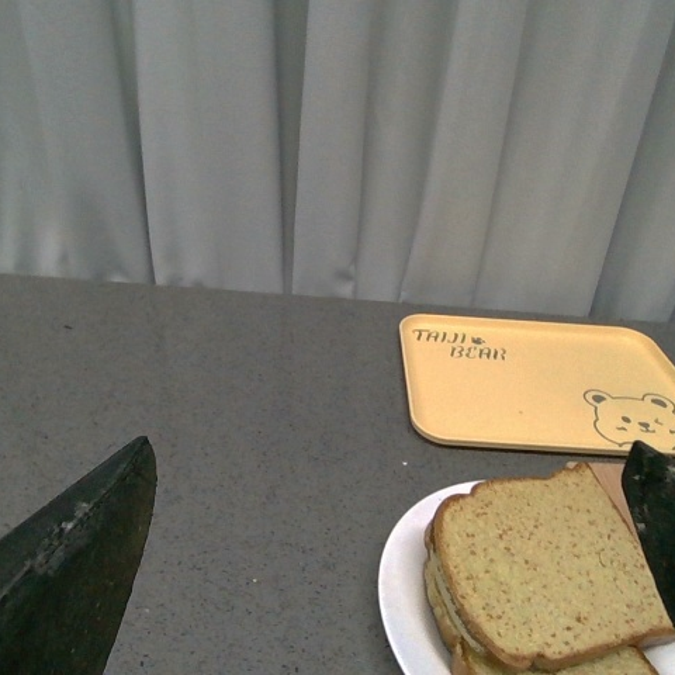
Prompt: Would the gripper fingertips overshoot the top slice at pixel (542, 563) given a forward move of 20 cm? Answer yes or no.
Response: Yes

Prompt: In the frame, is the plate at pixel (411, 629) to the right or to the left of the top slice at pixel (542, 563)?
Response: Left

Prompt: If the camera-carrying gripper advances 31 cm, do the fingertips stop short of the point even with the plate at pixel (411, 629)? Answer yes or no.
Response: No

